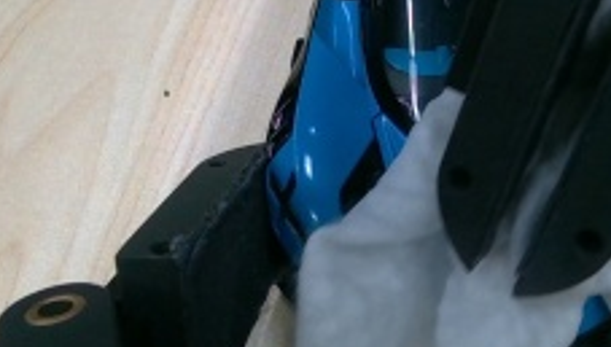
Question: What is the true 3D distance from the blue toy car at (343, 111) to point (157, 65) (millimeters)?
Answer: Around 68 mm, point to point.

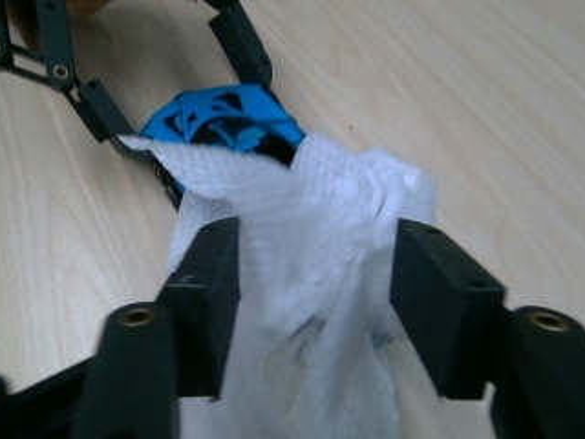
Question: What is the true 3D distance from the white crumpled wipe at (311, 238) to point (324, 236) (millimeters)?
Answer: Around 5 mm, point to point.

